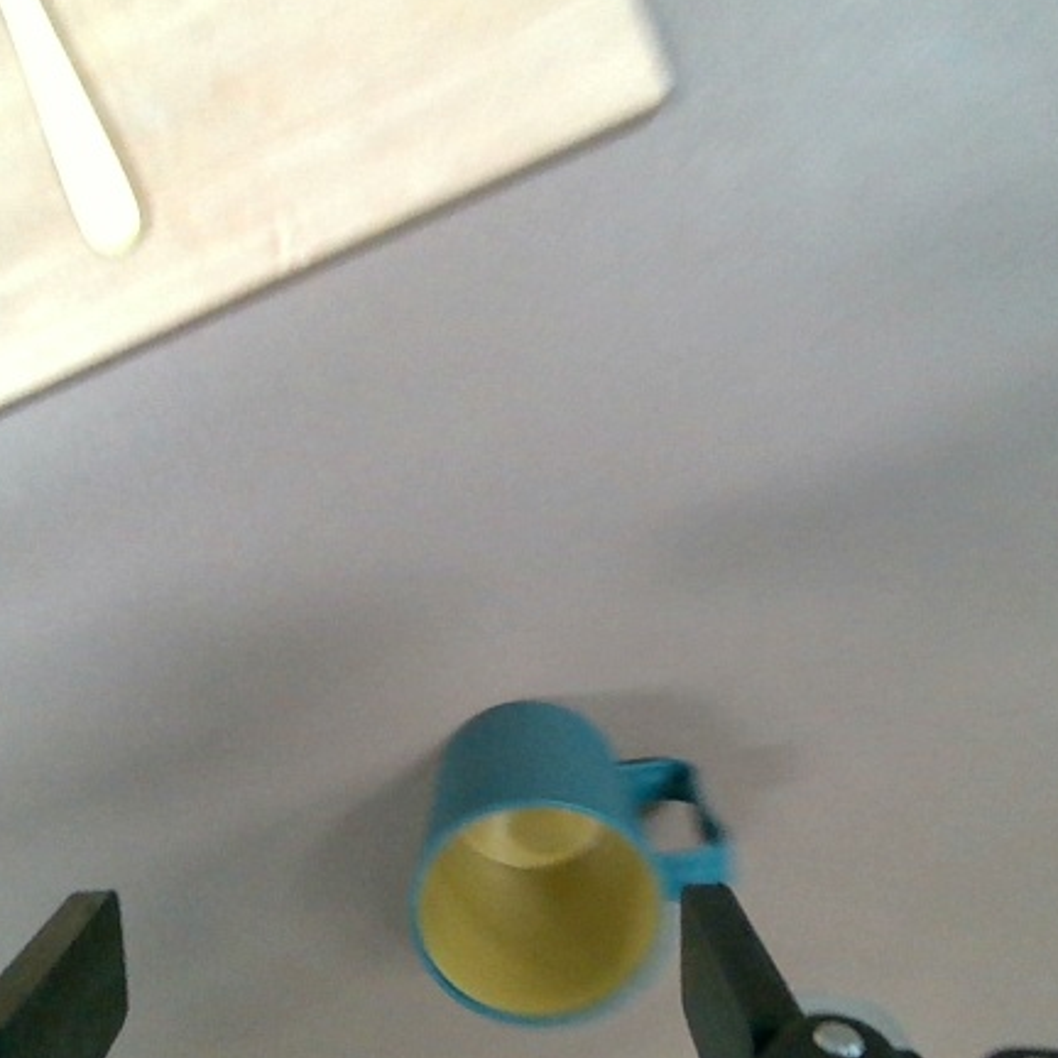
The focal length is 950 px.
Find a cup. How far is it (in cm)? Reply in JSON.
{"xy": [542, 897], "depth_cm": 36.3}
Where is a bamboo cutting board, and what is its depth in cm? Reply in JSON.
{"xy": [292, 106], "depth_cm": 32.6}
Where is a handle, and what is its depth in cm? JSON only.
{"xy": [662, 780], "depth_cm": 37.1}
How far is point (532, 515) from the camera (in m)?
0.368
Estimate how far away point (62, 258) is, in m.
0.334
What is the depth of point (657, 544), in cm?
36.8
